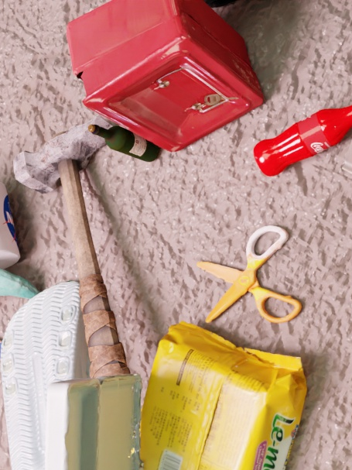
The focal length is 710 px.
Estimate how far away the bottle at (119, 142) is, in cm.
73.1
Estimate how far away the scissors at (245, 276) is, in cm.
71.1
